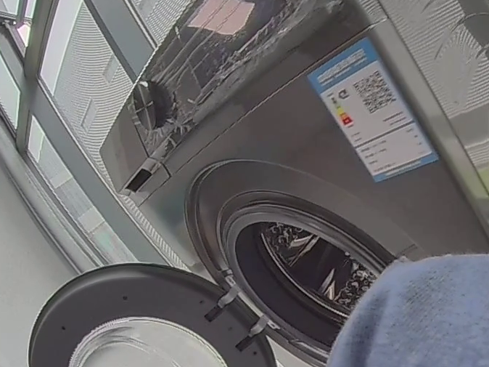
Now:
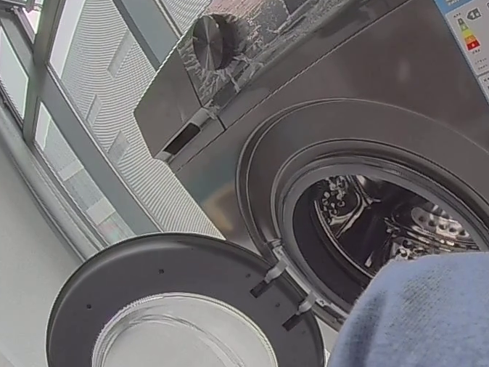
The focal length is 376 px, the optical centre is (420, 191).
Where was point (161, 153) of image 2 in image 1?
[123, 190]
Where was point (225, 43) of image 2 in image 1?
[159, 107]
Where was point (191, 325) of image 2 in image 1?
[153, 347]
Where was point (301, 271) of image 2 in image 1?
[251, 298]
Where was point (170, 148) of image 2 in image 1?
[130, 187]
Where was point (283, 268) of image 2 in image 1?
[235, 294]
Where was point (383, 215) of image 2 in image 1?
hidden
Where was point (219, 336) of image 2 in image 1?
[176, 357]
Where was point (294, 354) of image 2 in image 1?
out of view
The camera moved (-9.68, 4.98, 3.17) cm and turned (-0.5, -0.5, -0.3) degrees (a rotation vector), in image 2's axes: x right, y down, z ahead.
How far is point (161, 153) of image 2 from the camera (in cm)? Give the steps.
Same point in image 1: (123, 190)
Lens distortion: too large to triangulate
Depth ≈ 50.7 cm
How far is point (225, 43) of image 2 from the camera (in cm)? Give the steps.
Same point in image 1: (159, 107)
Lens distortion: too large to triangulate
Depth ≈ 34.1 cm
